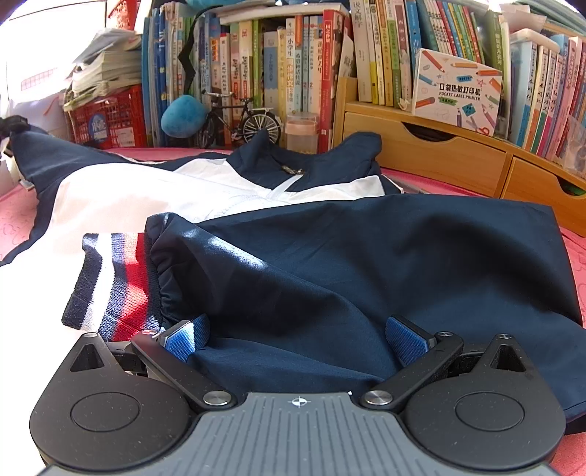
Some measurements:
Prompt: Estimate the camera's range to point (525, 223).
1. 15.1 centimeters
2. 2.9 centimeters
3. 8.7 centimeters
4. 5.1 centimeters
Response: 1

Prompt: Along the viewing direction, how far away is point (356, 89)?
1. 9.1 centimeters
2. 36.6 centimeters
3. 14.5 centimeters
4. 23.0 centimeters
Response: 2

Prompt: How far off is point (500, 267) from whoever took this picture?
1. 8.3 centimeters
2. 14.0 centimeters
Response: 2

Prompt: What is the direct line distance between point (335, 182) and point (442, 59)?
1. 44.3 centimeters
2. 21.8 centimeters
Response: 2

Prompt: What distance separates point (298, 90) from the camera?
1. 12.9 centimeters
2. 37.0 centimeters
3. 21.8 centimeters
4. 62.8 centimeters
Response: 2

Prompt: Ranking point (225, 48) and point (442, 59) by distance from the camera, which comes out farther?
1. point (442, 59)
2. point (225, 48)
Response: 2

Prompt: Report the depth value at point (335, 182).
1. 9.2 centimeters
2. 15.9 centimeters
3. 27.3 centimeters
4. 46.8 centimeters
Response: 3

